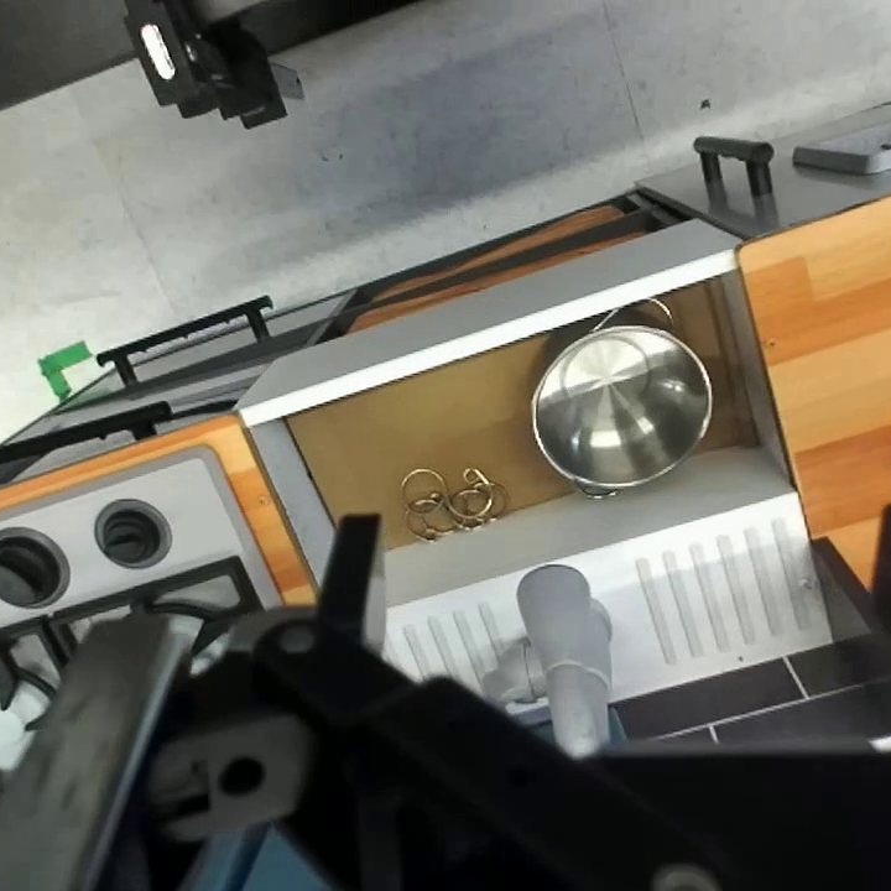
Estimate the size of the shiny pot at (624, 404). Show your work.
Actual span ≈ 12.2 cm
Edges: (546, 457), (697, 356)
Span in pixels = √((697 − 546)² + (457 − 356)²) = 182 px
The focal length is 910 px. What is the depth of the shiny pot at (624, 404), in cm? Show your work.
Distance from the camera = focal length × actual span ÷ span in pixels = 910 × 12.2 ÷ 182 = 61.0 cm
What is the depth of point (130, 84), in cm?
105.6
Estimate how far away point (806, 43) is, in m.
1.004
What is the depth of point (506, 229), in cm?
108.0
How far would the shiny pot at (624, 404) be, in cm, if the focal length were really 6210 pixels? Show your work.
Distance from the camera = focal length × actual span ÷ span in pixels = 6210 × 12.2 ÷ 182 = 416.3 cm
